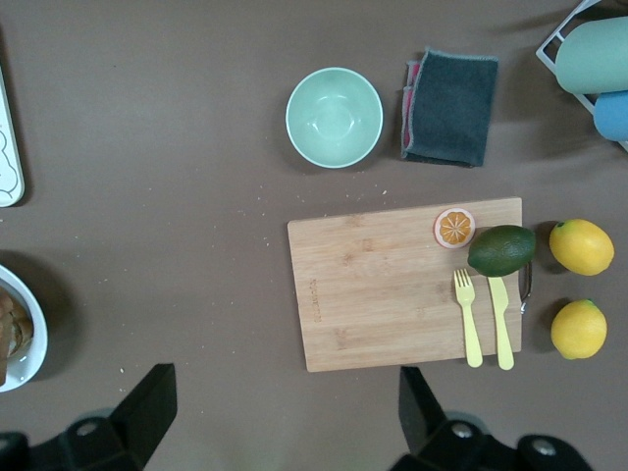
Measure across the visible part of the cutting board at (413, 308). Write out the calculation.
Actual size ~ 23.6 cm
Endpoints: (403, 209), (419, 362)
Size in the image = sqrt((419 - 403)**2 + (362 - 209)**2) = 154 px
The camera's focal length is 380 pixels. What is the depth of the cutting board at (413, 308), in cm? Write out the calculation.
Depth = focal length * actual size / size in the image = 380 * 23.6 / 154 = 58.2 cm
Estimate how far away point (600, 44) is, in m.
0.402
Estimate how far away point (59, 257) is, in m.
0.573
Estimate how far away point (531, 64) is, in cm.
49.9
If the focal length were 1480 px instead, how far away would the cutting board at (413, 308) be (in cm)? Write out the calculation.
Depth = focal length * actual size / size in the image = 1480 * 23.6 / 154 = 226.8 cm
